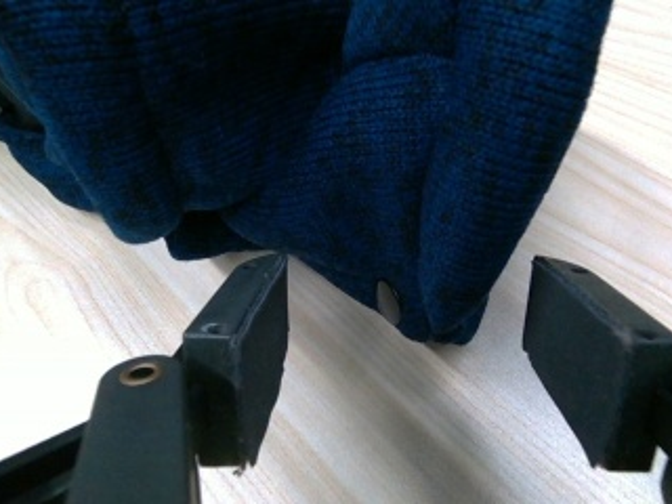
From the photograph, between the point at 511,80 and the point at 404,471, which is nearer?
the point at 511,80

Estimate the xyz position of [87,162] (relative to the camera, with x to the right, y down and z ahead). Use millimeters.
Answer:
(-53, -19, 101)

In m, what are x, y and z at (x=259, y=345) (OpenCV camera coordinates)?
(-0.013, 0.016, 0.078)

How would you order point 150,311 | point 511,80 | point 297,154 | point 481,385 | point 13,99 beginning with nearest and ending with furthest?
1. point 511,80
2. point 297,154
3. point 481,385
4. point 150,311
5. point 13,99

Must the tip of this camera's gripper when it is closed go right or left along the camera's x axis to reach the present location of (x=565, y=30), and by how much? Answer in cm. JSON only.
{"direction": "right", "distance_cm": 1.9}

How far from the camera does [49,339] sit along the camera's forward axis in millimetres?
165

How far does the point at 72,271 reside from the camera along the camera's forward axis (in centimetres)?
18.0

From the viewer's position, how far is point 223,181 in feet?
0.39

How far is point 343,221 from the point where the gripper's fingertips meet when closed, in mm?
21

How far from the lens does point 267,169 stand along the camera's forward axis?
0.400ft

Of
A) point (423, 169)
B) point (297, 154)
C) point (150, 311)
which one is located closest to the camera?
point (423, 169)

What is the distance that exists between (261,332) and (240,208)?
6.5 centimetres

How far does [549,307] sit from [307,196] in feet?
0.21

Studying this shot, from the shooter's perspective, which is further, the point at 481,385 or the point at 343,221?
the point at 481,385

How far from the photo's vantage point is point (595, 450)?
2.85 inches

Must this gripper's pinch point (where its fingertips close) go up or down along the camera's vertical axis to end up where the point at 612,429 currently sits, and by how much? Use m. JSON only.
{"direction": "down", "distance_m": 0.021}

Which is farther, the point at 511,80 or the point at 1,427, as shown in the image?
the point at 1,427

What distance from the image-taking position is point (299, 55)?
108 mm

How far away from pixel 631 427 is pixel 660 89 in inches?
7.68

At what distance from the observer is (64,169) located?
0.18m

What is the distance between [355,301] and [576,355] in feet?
0.29

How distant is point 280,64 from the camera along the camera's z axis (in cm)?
10.7

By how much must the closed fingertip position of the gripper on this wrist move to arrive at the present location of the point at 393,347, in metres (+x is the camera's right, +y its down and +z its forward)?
(0.004, 0.025, 0.038)

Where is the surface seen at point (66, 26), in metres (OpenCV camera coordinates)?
(-0.048, -0.041, 0.085)

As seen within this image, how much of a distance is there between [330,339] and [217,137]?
76 mm

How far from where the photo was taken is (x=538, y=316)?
0.09 metres
